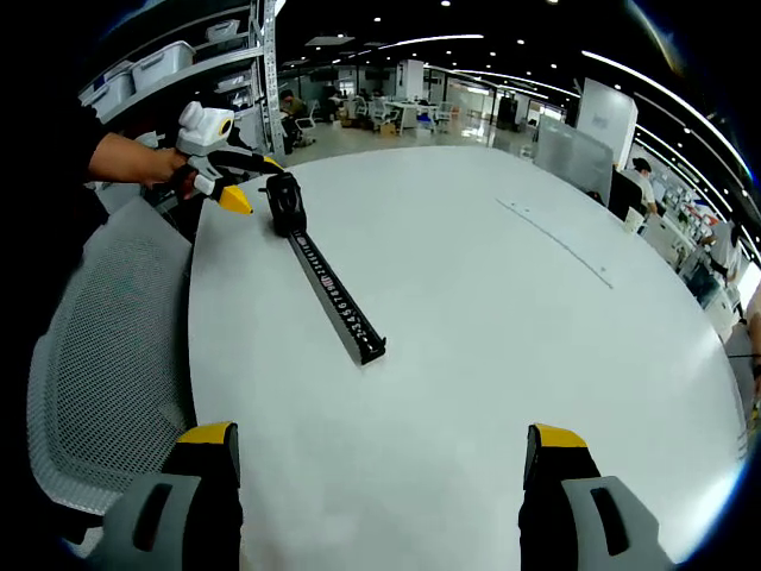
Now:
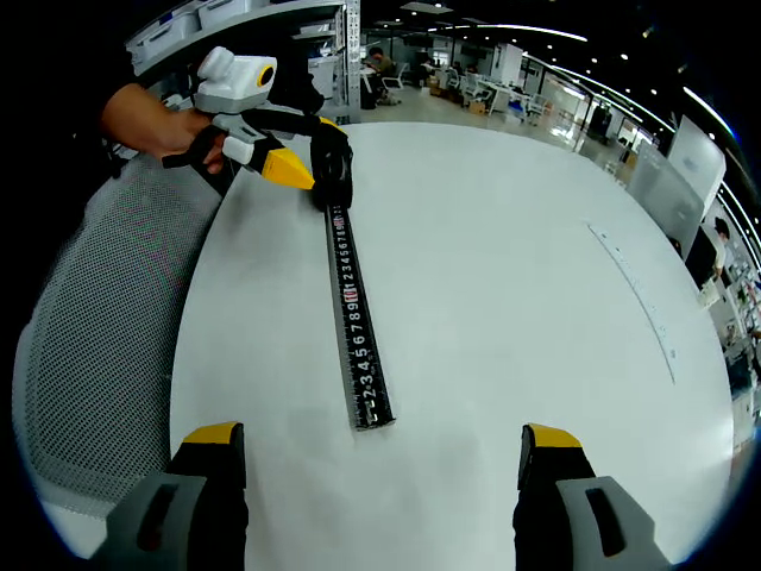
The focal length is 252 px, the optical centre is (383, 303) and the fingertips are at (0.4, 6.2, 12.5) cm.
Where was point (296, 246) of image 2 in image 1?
[271, 266]
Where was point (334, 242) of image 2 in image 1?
[305, 255]
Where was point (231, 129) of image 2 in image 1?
[200, 168]
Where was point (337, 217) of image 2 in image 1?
[298, 237]
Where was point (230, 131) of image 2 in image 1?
[199, 170]
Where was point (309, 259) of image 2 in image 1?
[286, 276]
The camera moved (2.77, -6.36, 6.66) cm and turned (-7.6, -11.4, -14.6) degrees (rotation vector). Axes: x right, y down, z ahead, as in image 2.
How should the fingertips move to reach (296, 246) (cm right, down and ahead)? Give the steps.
In image 1: (271, 266)
Lens distortion: too large to triangulate
Estimated depth: about 23.8 cm
Right of the camera: about -8.7 cm
Down from the camera: about -5.7 cm
Offset = (right, down, depth) - fingertips = (-8.7, -5.7, 23.8) - (0.4, 6.2, 12.5) = (-9.1, -11.9, 11.3) cm
If I closed now, would that point be between the fingertips? no
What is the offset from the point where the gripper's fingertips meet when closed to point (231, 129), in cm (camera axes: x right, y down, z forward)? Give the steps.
In image 1: (200, 168)
Lens distortion: too large to triangulate
Estimated depth: about 14.1 cm
Right of the camera: about -12.5 cm
Down from the camera: about -14.3 cm
Offset = (right, down, depth) - fingertips = (-12.5, -14.3, 14.1) - (0.4, 6.2, 12.5) = (-12.9, -20.5, 1.6) cm
If I closed now, would that point be between the fingertips? no
